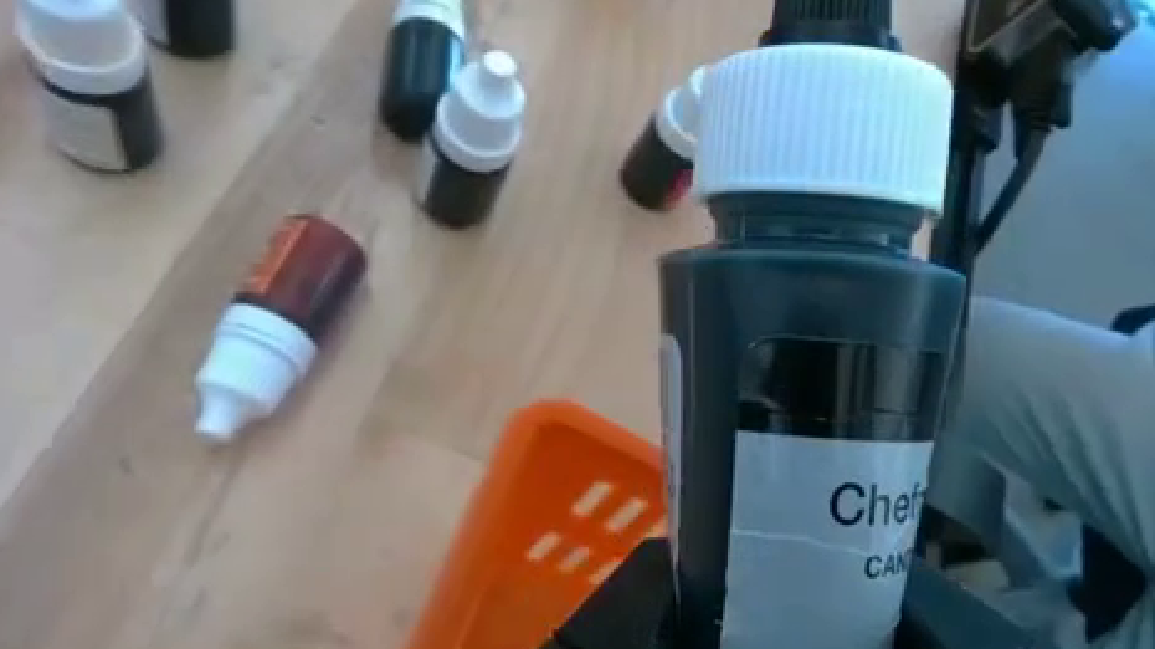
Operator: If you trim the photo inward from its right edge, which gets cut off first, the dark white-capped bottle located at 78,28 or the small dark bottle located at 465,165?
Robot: the small dark bottle
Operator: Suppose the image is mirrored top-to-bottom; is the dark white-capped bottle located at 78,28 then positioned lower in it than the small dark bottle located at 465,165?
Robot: yes
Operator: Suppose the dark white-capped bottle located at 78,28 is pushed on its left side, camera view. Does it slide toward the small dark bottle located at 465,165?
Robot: yes
